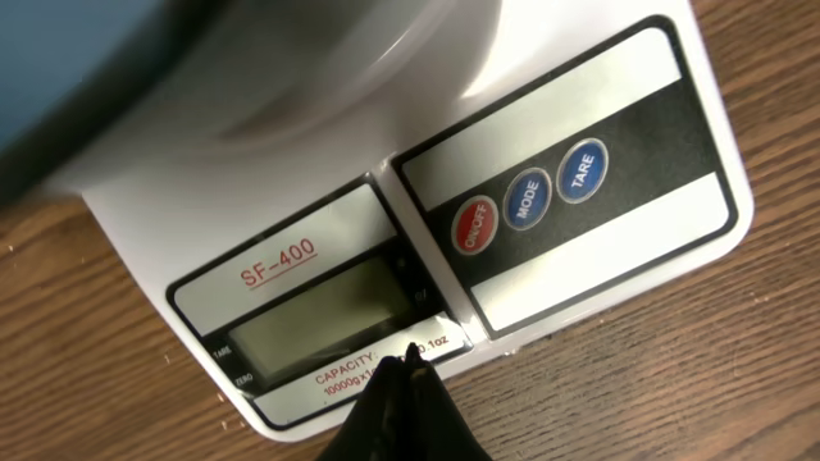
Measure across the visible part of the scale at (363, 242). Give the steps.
Physical size ≈ 15.0 cm
Edges: (170, 323), (712, 76)
Size in pixels = √((712 - 170)² + (323 - 76)²) = 596 px
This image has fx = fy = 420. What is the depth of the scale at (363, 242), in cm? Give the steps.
Distance = focal length × physical size / size in pixels = 420 × 15.0 / 596 = 10.6 cm
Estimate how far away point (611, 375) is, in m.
0.13
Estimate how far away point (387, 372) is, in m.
0.08
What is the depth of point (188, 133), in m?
0.11
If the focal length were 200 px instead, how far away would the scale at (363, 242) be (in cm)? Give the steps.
Distance = focal length × physical size / size in pixels = 200 × 15.0 / 596 = 5.0 cm
